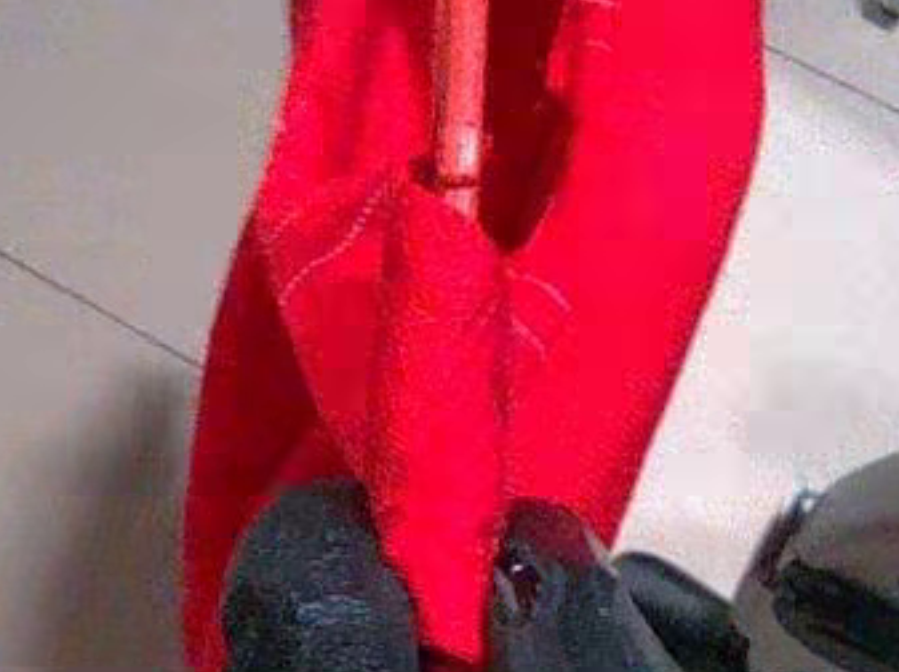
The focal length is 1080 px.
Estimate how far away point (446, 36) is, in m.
0.116
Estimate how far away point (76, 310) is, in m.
0.914
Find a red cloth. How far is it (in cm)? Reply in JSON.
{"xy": [438, 358], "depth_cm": 8.0}
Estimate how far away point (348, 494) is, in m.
0.083
